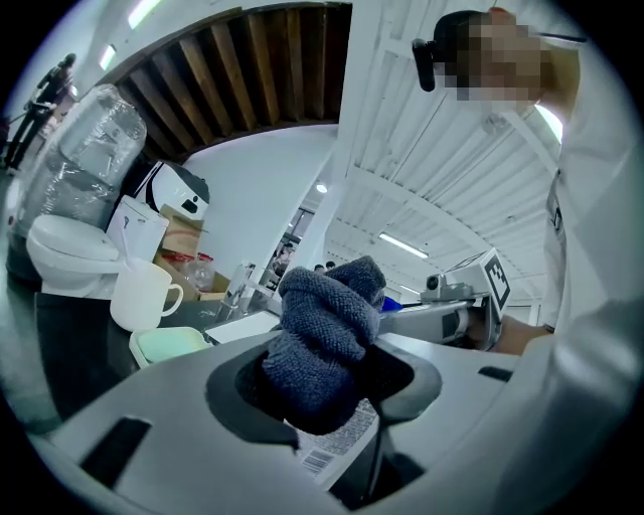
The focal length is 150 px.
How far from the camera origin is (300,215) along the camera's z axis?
5995mm

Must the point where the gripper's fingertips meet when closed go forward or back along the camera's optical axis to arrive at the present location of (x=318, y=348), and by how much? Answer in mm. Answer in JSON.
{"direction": "back", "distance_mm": 46}

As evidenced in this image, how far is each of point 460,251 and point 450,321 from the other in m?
3.793

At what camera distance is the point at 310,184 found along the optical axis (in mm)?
1393

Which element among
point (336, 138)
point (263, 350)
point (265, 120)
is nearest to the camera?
point (263, 350)

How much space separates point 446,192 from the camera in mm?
1687

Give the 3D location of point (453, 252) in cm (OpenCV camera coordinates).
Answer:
(292.5, -5.7, 273.6)

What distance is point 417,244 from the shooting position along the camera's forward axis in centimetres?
322.1

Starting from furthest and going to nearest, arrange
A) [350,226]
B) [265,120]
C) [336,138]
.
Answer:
[350,226] → [336,138] → [265,120]

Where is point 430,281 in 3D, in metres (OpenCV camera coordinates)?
(0.143, 0.034, 0.172)

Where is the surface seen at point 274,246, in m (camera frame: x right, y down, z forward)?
(-0.404, -0.074, 1.259)

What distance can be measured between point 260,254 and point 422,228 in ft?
9.655

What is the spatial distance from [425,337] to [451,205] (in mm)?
2684

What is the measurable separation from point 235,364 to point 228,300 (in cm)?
48.7

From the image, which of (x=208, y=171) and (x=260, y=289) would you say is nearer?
(x=260, y=289)

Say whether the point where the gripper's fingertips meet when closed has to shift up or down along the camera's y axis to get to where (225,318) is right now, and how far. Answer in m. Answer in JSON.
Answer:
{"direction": "down", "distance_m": 0.126}

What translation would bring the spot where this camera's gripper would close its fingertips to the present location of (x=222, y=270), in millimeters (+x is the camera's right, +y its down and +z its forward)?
(-847, 71, 1044)

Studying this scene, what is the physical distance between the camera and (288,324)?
0.070m

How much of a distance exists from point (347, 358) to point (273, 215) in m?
1.354

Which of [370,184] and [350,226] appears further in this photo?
[350,226]

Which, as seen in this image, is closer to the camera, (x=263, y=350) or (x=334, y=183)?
(x=263, y=350)

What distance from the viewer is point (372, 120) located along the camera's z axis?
1310 millimetres

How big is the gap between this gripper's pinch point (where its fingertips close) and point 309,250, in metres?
2.002

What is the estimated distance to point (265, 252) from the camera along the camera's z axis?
1.218 m

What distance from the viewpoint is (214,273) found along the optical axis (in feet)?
3.687

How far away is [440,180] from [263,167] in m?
2.186

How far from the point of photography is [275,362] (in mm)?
59
